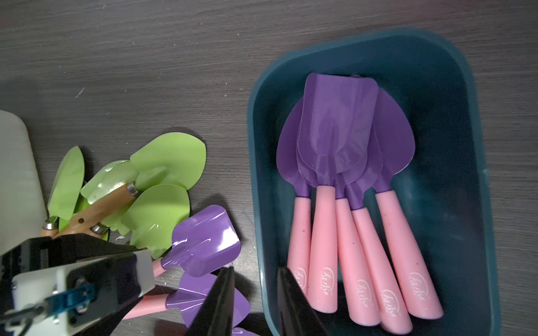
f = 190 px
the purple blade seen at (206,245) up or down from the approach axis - down
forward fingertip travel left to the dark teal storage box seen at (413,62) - 11 cm
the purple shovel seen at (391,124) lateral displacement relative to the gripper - right by 12 cm
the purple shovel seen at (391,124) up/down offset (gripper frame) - up by 5 cm
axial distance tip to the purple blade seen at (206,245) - 10 cm
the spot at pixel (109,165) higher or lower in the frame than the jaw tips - higher
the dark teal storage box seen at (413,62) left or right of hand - right
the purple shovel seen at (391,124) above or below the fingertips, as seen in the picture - above
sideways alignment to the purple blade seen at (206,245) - left by 7 cm
